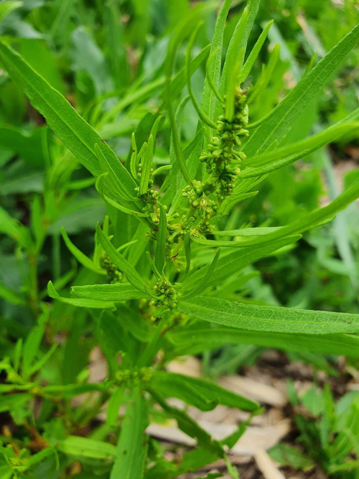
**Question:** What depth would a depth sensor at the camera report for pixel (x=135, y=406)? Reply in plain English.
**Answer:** Roughly 21.9 centimeters.

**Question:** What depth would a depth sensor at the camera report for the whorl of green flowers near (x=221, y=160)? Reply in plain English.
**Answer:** Roughly 15.9 centimeters.

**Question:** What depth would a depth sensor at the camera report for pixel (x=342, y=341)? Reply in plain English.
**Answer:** Roughly 18.4 centimeters.

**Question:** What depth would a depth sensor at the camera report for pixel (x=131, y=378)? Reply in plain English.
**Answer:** Roughly 21.6 centimeters.

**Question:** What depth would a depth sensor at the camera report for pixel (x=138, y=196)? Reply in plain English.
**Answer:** Roughly 17.1 centimeters.

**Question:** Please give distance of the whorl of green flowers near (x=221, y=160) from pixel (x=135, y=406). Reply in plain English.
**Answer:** Looks like 11.7 centimeters.

